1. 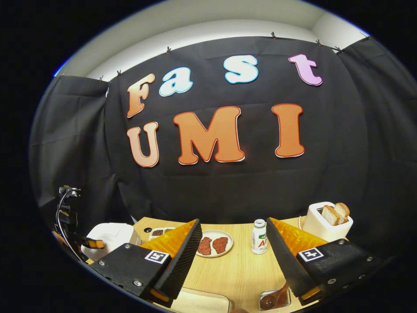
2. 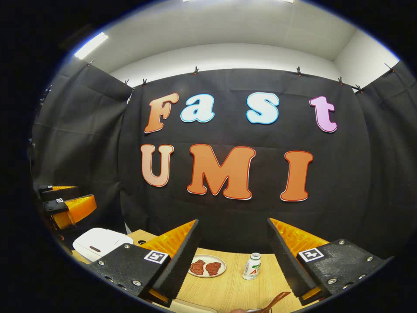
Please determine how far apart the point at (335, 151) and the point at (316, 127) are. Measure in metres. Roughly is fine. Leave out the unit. 0.20
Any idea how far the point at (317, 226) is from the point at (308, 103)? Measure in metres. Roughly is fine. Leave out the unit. 0.85
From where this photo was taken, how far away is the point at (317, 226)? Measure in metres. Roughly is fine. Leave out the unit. 0.51
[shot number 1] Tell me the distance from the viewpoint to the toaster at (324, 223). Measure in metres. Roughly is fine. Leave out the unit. 0.28
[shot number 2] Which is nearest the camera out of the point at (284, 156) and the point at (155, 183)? point at (284, 156)
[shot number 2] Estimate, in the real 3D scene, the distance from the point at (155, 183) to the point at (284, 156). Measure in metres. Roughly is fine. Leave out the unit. 0.81
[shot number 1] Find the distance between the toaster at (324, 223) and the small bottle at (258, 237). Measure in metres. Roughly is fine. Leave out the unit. 0.23
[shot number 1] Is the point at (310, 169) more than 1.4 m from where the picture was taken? Nope
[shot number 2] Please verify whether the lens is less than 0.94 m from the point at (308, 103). Yep
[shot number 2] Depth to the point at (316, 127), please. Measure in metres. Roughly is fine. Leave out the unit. 0.58
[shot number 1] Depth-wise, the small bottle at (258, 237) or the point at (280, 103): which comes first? small bottle at (258, 237)
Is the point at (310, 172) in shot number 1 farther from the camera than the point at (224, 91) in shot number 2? Nope
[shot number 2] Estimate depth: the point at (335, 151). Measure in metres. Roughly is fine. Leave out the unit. 0.53
